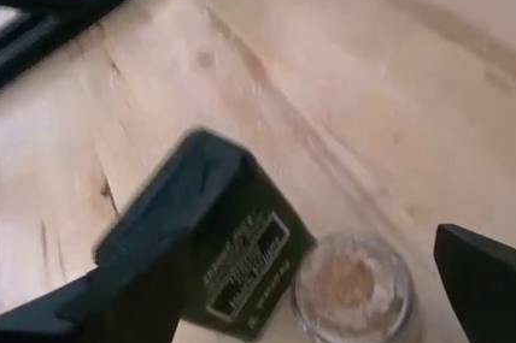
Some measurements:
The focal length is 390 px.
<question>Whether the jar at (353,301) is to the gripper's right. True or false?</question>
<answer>True</answer>
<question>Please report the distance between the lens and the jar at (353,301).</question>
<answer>115 millimetres</answer>
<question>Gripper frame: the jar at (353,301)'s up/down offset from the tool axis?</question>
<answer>Down: 18 millimetres</answer>
